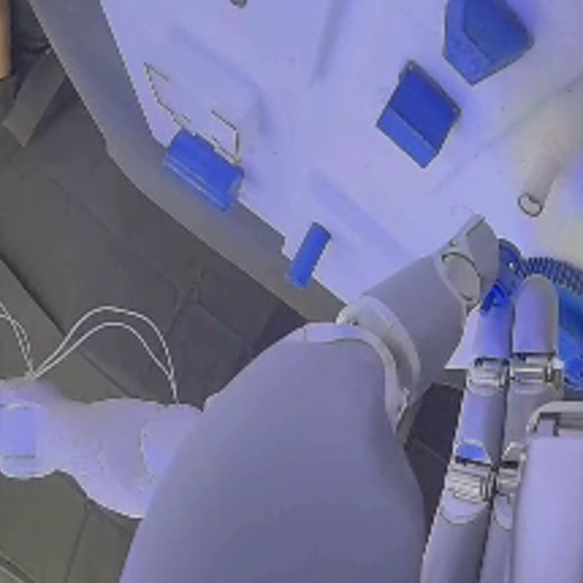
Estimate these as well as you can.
How much depth separates pixel (299, 85) from pixel (207, 63)?
=> I'd say 3.4 cm.
how far away is pixel (166, 93) from the camera in this shot
=> It's 22.8 cm away.
How much farther than pixel (418, 155) is pixel (172, 353) from the camera?
=> Pixel (172, 353) sits 113.8 cm further back.
Of the two, pixel (115, 345) and pixel (348, 183), which is closest to the camera?
=> I'd say pixel (348, 183).
what is distance between pixel (166, 93) and pixel (348, 183)
=> ~12.4 cm
